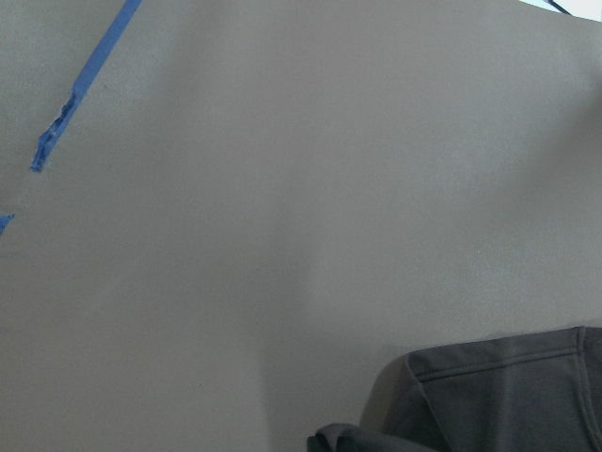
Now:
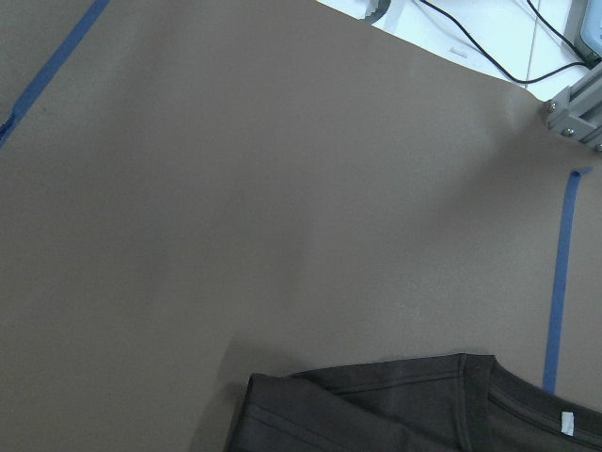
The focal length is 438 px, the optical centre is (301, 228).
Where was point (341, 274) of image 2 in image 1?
[436, 245]
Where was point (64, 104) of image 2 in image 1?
[124, 79]
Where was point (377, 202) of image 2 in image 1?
[467, 164]
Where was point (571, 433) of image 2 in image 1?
out of view
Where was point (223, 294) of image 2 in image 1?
[310, 272]
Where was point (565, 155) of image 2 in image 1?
out of view
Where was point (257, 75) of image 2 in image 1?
[322, 35]
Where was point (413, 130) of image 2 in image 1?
[498, 83]
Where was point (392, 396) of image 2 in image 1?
[506, 377]
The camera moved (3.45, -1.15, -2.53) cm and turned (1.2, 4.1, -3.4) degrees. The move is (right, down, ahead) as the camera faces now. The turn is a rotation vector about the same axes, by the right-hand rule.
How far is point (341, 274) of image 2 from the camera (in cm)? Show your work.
Match in image 1: (436, 245)
Lens distortion: small
Without the rotation = (436, 245) rotated by (-1.2, -4.1, 3.4) degrees = (401, 261)
Shift in x = 401 - 341 = 60 px
Pixels from centre = 401 - 301 = 100 px
Depth = (focal length * move right - pixels from centre * move ahead) / shift = (438 * 3.45 - 100 * (-2.53)) / 60 = (1511.1 - (-253)) / 60 = 1764.1 / 60 = 29.4 cm
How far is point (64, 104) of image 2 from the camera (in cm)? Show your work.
Match in image 1: (124, 79)
Lens distortion: small
Without the rotation = (124, 79) rotated by (-1.2, -4.1, 3.4) degrees = (97, 73)
Shift in x = 97 - 64 = 33 px
Pixels from centre = 97 - 301 = -204 px
Depth = (focal length * move right - pixels from centre * move ahead) / shift = (438 * 3.45 - (-204) * (-2.53)) / 33 = (1511.1 - 516.12) / 33 = 994.98 / 33 = 30.2 cm
